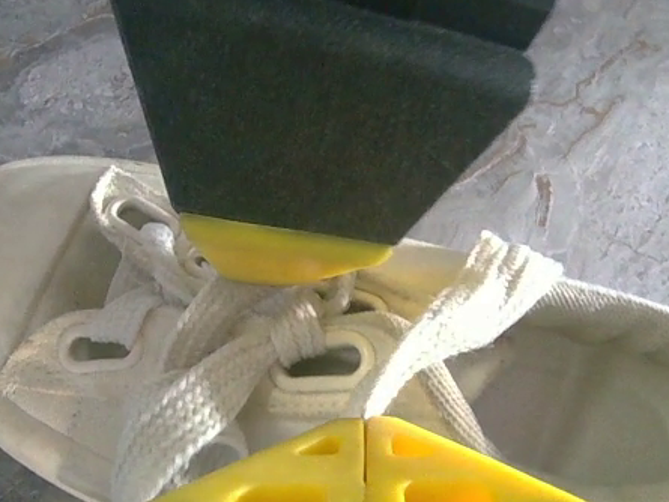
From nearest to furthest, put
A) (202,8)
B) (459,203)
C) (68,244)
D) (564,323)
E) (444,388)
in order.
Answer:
(202,8), (444,388), (564,323), (68,244), (459,203)

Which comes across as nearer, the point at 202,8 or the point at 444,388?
the point at 202,8

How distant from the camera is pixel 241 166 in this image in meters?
0.08

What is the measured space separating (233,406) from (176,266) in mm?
44

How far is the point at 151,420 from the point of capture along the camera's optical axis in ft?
0.37

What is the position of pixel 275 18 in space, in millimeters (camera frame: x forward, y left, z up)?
(69, 7, 28)

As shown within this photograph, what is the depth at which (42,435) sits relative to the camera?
0.15 m

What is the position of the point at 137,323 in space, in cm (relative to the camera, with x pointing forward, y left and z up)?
(14.7, 4.8, -1.8)

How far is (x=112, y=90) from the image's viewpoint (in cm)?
25.2

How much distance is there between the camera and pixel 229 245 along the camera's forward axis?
9.3 centimetres

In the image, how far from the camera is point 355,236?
94 millimetres

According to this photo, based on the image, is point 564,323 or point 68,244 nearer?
point 564,323

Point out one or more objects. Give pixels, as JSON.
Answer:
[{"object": "flat white lace", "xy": [469, 310]}]

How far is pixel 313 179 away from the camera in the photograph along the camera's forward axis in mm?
86

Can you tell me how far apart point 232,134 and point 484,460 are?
0.177ft

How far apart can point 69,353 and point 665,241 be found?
209 millimetres

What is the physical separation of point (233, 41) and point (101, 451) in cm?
11.7

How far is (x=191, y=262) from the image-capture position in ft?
0.50
